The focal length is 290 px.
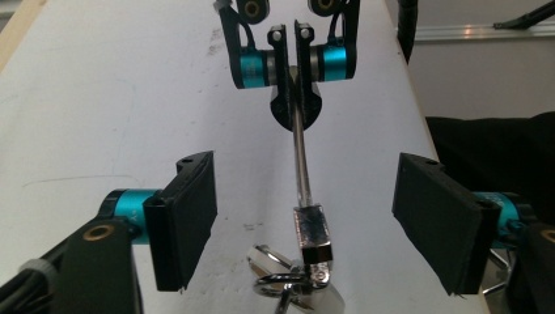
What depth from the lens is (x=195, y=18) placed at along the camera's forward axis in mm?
378

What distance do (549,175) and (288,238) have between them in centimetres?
29.5

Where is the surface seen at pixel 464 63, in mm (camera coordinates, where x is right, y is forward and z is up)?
(656, 992, 330)

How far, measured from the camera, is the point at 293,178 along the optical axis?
25.3 cm

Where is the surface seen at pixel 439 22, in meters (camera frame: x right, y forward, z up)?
(0.623, 1.087, 0.518)

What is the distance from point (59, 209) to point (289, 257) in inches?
8.67

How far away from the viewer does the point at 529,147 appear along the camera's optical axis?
0.32 metres

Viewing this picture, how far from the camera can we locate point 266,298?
8.22 inches

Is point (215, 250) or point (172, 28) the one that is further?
point (172, 28)

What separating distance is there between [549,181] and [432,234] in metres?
0.32

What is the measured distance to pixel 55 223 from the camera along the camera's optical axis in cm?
25.8

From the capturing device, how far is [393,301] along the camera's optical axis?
19.9 cm

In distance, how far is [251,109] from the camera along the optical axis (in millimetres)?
295

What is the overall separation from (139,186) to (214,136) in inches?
3.31

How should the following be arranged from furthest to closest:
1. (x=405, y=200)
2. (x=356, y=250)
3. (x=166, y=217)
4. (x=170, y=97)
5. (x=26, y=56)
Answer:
(x=26, y=56) > (x=170, y=97) > (x=356, y=250) > (x=405, y=200) > (x=166, y=217)

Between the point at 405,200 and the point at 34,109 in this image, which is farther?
the point at 34,109

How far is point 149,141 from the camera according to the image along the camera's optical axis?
0.29 metres
